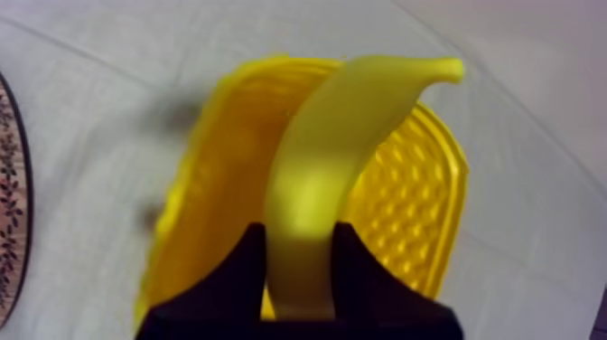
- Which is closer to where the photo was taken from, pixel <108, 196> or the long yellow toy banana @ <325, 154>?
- the long yellow toy banana @ <325, 154>
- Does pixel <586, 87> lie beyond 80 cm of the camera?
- no
